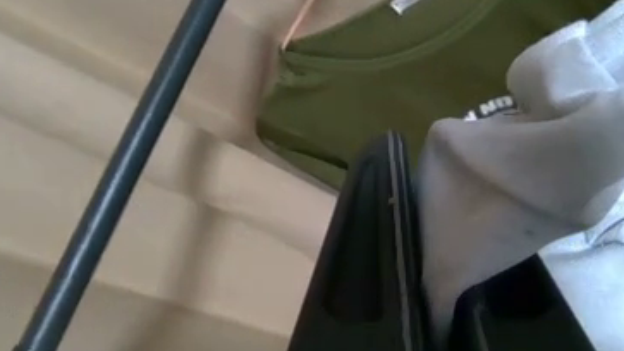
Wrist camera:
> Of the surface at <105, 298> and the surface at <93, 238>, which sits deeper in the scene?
surface at <105, 298>
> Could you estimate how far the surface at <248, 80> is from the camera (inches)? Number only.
24.4
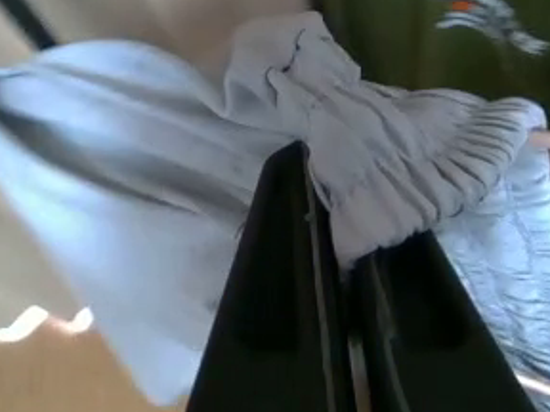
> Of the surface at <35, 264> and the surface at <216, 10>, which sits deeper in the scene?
surface at <35, 264>
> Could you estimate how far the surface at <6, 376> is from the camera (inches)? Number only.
56.4
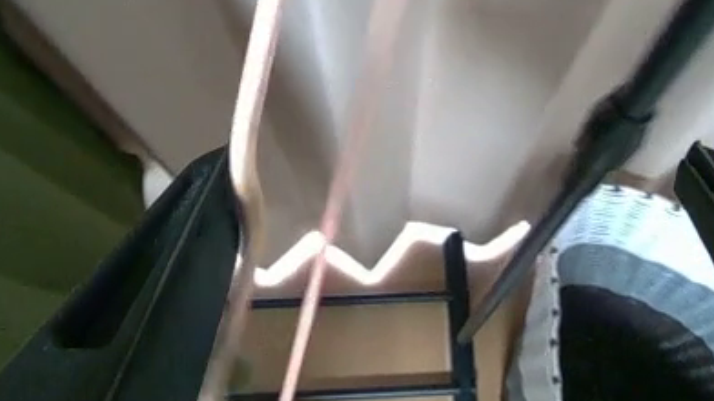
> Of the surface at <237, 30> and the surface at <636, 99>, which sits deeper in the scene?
surface at <237, 30>
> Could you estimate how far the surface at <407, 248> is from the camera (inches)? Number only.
42.1
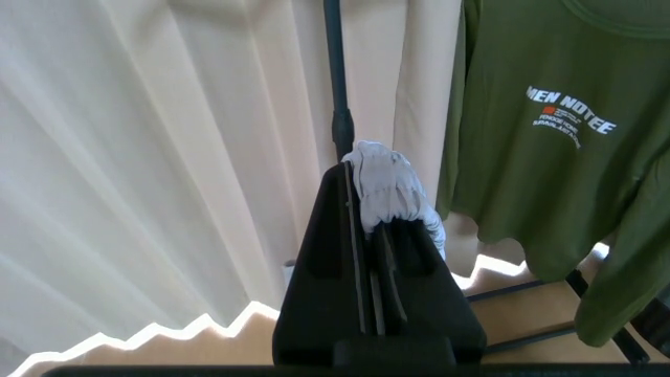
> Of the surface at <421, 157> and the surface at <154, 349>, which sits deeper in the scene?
surface at <154, 349>
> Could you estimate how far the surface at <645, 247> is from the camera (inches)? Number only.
21.5
